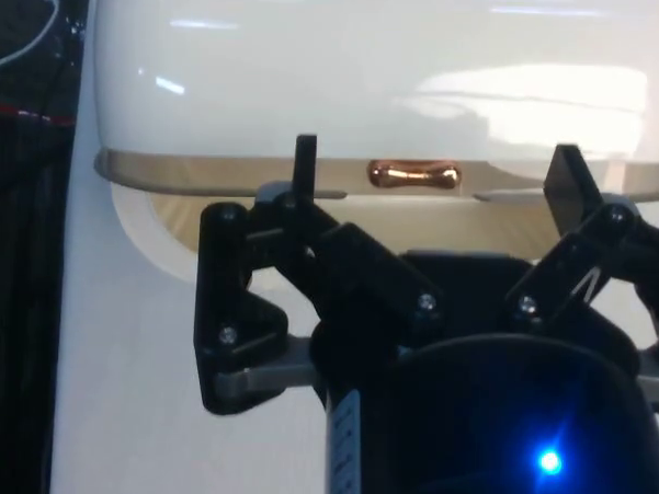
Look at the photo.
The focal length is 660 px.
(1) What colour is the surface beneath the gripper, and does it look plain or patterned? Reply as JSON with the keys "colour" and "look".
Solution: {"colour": "white", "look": "plain"}
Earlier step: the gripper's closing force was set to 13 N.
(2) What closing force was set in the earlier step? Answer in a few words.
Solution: 13 N
(3) What distance separates the spot at pixel 497,20 from the camera, in cm? Digits only.
Solution: 30.5
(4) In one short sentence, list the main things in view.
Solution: A black gripper with a blue light, a glossy white rounded object with a shiny copper piece, and some wires at the upper left are in view.
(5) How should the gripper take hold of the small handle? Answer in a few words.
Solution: Close gently around its middle
(6) Of the little copper handle located at 412,175 and the spot at pixel 135,198, which one is farther from the camera?
Solution: spot at pixel 135,198
(7) Camera distance of the spot at pixel 616,175, in cm? Digits only.
Solution: 32.9
